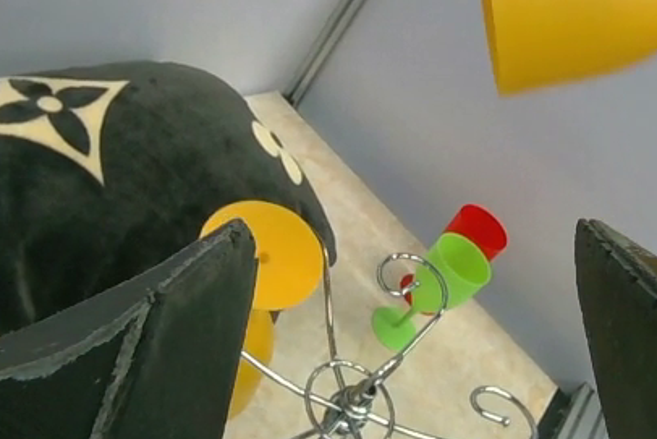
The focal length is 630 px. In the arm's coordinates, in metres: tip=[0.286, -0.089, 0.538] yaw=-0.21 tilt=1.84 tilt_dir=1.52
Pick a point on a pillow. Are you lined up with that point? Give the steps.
Pillow: at (41, 188)
Going straight down, the gripper lands: below the image
Gap right in the image ≈ -0.159 m
Gap up in the image ≈ 0.271 m
Image right, in the arm's axes = (cos(yaw), sin(yaw)) = (cos(-0.21), sin(-0.21)) = (0.978, -0.208)
Image up, in the arm's axes = (-sin(yaw), cos(yaw)) = (0.208, 0.978)
Move = gap right × image right + gap up × image up = -0.159 × (0.978, -0.208) + 0.271 × (0.208, 0.978) = (-0.099, 0.298) m
Target = tip + move = (0.286, -0.089) + (-0.099, 0.298) = (0.187, 0.209) m
Length of the move = √((-0.099)² + 0.298²) = 0.314 m
Lined up (within 0.02 m)? 0.314 ≥ 0.02, so no
